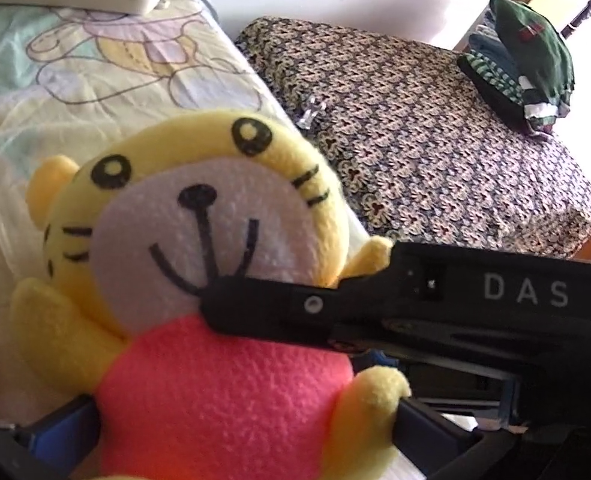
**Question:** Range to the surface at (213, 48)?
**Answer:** It's roughly 331 millimeters from the lens.

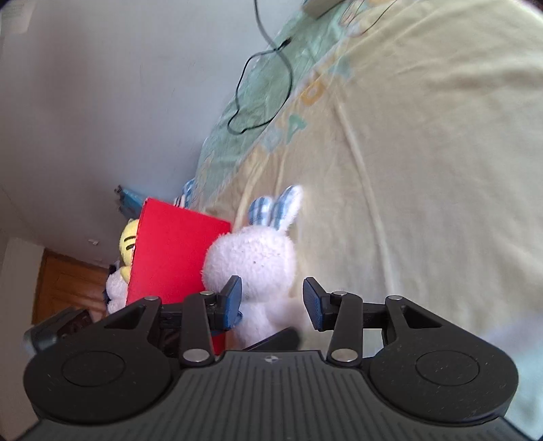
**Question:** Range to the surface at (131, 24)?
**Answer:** It's roughly 400 millimeters from the lens.

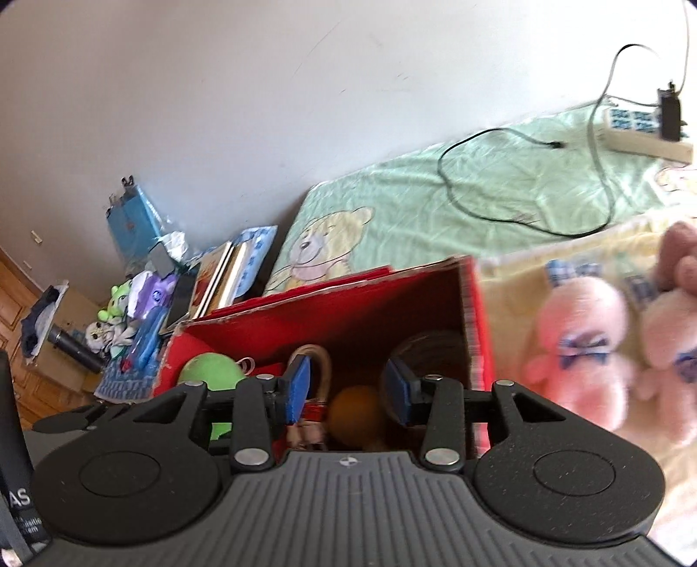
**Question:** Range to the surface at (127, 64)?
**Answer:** It's roughly 463 millimeters from the lens.

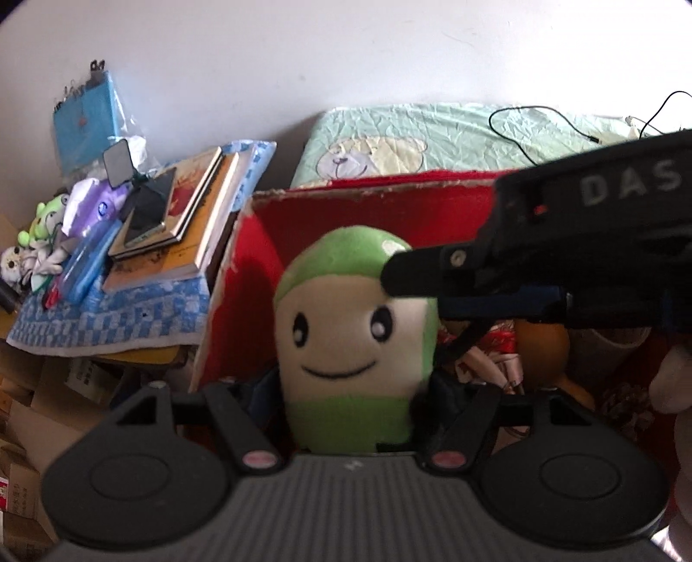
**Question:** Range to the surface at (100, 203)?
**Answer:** It's roughly 440 millimeters from the lens.

